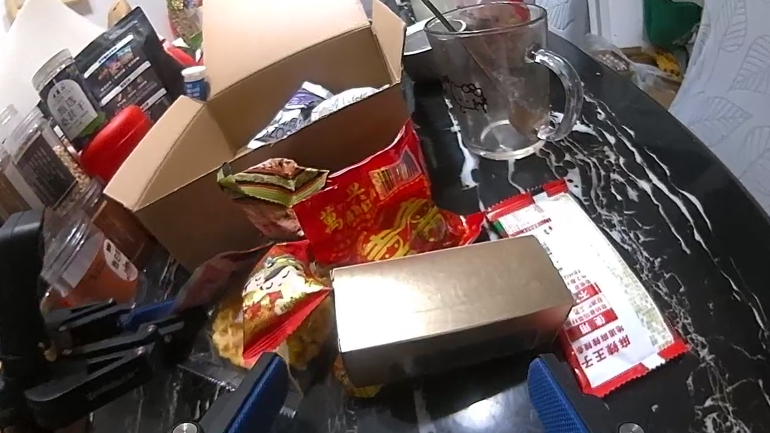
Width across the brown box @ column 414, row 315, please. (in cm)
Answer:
5.3 cm
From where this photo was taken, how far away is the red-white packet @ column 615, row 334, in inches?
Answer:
6.0 in
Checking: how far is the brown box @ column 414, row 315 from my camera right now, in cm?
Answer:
14.0 cm
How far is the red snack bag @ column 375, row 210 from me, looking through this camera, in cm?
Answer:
18.8 cm
